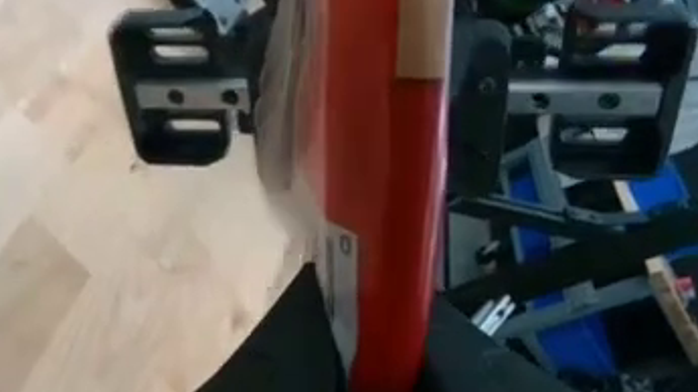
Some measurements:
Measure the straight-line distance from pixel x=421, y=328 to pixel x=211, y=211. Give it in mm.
427
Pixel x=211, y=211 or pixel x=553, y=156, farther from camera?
pixel x=211, y=211
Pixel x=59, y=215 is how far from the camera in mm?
355
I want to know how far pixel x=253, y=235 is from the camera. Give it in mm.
526
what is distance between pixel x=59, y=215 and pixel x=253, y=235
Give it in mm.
191
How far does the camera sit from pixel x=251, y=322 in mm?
477
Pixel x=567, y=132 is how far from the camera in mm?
231
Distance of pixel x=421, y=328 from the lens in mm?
75
